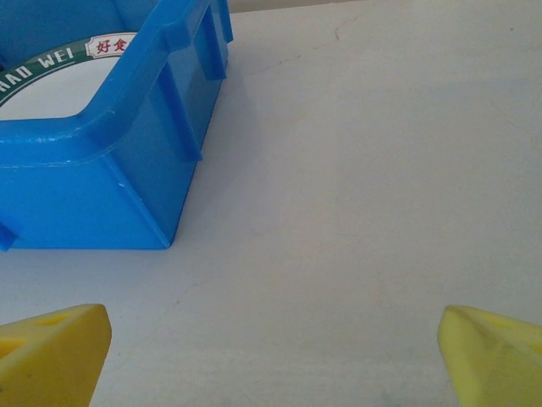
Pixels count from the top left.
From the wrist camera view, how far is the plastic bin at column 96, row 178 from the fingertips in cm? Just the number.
9.2
